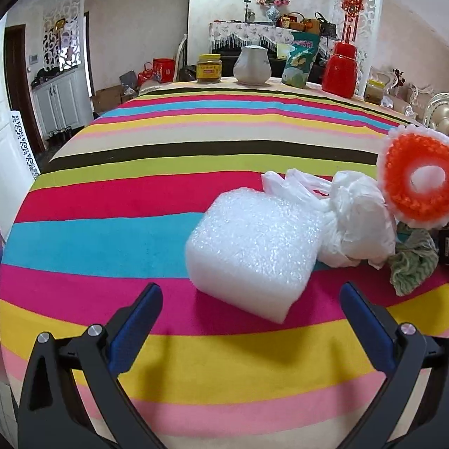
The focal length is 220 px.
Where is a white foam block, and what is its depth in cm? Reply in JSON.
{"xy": [251, 250], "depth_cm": 10.4}
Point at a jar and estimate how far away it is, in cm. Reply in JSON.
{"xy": [208, 65], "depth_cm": 57.4}
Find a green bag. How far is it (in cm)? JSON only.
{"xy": [304, 51], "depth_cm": 58.1}
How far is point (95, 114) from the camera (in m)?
2.31
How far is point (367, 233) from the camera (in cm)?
12.3
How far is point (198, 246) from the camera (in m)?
0.11
